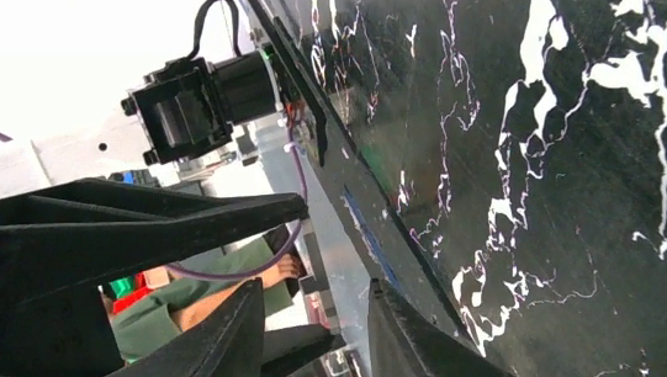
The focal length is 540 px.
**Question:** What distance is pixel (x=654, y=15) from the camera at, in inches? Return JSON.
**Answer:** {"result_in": 5}

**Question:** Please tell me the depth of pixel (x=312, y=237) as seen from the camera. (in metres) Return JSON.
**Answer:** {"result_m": 0.72}

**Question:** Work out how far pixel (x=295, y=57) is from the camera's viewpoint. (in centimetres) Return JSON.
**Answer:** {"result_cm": 46}

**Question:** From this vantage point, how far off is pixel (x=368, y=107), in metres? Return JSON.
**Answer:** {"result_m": 0.32}

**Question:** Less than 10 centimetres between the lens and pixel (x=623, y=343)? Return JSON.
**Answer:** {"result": false}

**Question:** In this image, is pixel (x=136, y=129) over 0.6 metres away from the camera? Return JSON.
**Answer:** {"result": false}

